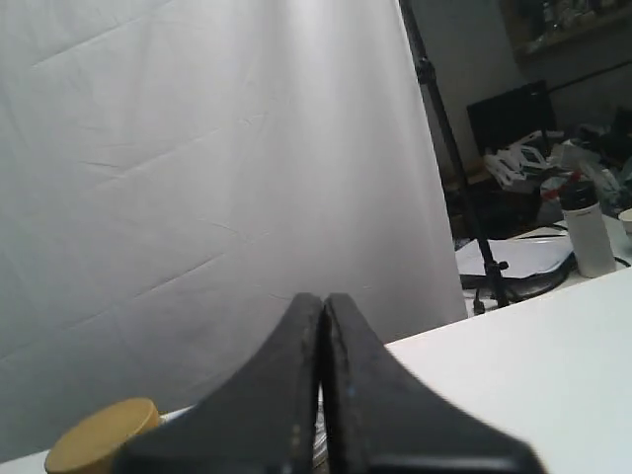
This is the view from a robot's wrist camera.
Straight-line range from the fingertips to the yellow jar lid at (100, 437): 15.2 inches.
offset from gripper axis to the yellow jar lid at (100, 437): 7.2 inches left; 9.9 inches down.
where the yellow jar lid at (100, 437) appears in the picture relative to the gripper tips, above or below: Below.
